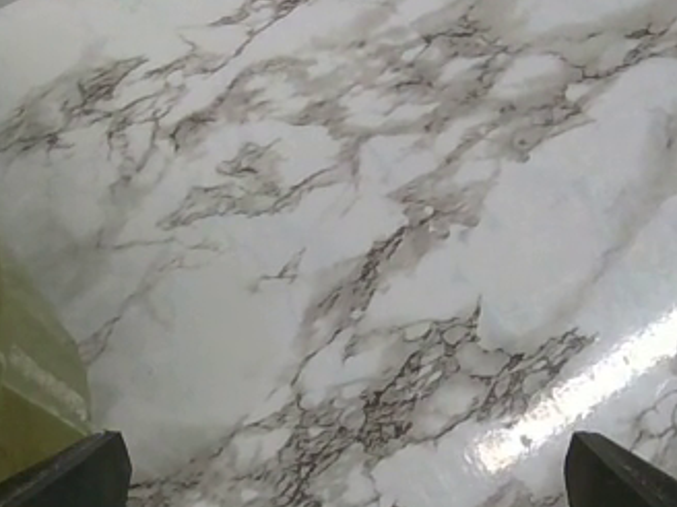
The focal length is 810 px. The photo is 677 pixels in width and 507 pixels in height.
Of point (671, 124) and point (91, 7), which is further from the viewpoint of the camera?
point (91, 7)

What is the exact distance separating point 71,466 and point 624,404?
0.305 m

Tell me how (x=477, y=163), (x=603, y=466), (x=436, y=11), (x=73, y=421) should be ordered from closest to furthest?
(x=603, y=466) < (x=73, y=421) < (x=477, y=163) < (x=436, y=11)

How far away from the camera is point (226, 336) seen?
0.391 m

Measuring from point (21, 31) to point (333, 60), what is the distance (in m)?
0.172

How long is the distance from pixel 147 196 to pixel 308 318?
10.6 cm

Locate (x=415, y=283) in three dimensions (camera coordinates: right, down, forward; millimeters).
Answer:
(38, 15, 398)

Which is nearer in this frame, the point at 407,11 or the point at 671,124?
the point at 671,124

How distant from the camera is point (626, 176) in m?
0.417

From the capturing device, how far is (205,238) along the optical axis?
0.412 metres

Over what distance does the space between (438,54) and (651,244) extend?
152 mm

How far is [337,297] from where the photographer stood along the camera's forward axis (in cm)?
39.6

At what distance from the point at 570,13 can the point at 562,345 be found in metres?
0.192

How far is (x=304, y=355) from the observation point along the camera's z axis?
1.264ft

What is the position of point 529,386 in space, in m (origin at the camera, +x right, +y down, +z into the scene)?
(0.090, 0.063, 0.375)

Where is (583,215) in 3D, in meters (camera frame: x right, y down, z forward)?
(0.124, -0.019, 0.409)

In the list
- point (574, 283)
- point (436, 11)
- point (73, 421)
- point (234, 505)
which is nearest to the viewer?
point (73, 421)

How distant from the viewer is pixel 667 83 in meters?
0.438

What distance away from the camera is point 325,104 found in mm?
440

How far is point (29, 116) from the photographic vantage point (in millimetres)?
443

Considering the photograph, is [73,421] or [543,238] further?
[543,238]

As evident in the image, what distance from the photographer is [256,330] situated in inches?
15.40

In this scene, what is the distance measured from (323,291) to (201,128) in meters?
0.112
